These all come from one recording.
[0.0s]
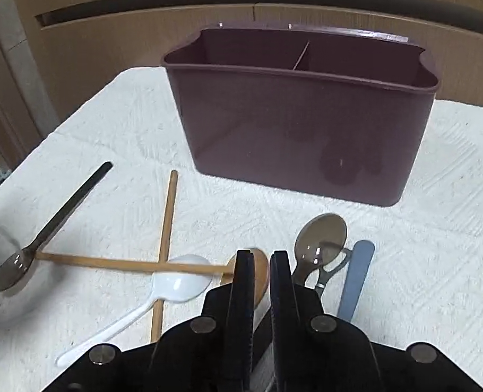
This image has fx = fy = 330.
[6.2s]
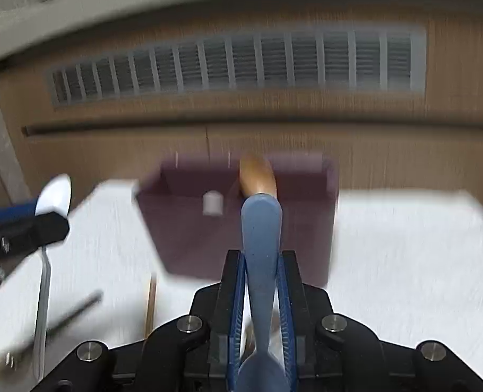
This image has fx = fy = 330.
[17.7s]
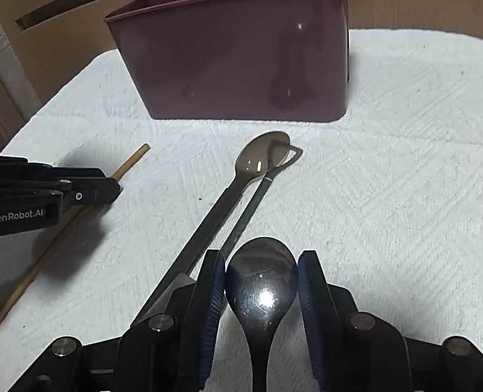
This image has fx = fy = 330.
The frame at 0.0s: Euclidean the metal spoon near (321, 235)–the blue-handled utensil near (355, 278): 1.6 inches.
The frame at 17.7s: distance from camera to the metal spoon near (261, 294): 4.4 inches.
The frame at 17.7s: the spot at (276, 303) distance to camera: 4.3 inches.
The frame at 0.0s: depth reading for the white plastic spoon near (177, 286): 8.4 inches.
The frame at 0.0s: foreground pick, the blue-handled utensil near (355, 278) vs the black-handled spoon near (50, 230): The blue-handled utensil.
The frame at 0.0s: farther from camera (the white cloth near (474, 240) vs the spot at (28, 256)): The spot at (28, 256).
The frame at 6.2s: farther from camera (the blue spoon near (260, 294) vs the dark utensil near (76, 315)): The dark utensil.
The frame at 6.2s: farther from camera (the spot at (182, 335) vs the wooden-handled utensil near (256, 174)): The wooden-handled utensil near (256, 174).
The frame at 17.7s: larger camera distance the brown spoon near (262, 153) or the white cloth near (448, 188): The brown spoon.
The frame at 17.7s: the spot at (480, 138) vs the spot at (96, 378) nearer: The spot at (96, 378).
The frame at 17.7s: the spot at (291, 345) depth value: 5.5 inches.
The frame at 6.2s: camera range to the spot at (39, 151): 23.3 inches.
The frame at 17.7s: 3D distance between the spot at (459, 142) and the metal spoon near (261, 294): 7.1 inches.
